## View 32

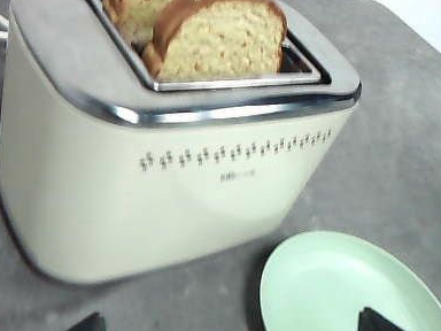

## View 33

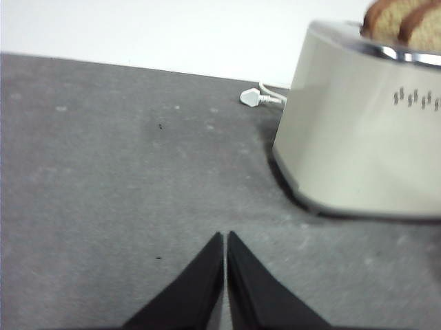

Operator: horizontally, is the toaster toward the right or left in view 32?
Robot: left
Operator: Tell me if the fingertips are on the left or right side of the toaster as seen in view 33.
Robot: left
